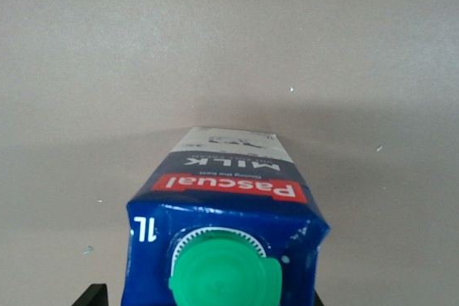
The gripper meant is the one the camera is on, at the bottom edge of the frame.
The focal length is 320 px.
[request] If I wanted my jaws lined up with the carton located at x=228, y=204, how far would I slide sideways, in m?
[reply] right 0.012 m
